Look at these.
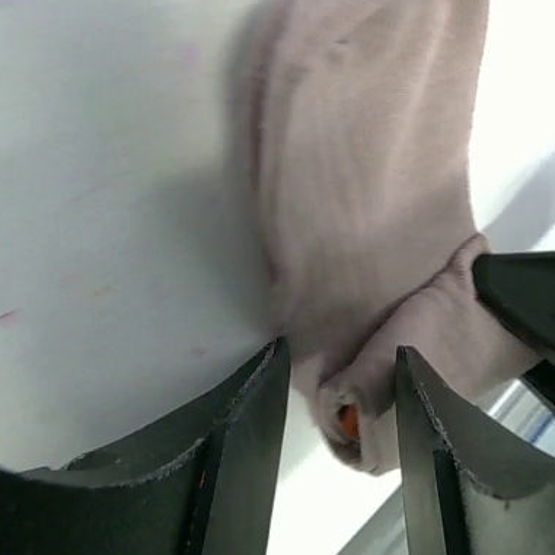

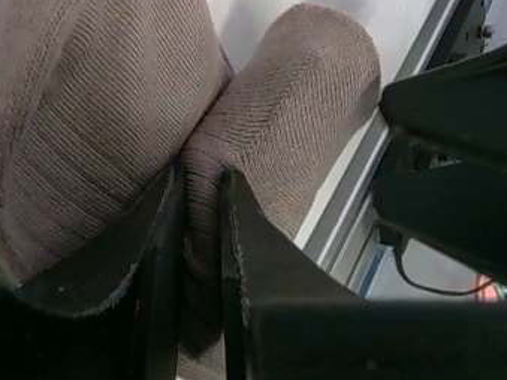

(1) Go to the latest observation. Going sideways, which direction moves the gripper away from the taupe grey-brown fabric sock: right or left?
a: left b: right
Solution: b
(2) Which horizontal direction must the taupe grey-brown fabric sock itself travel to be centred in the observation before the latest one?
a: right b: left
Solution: b
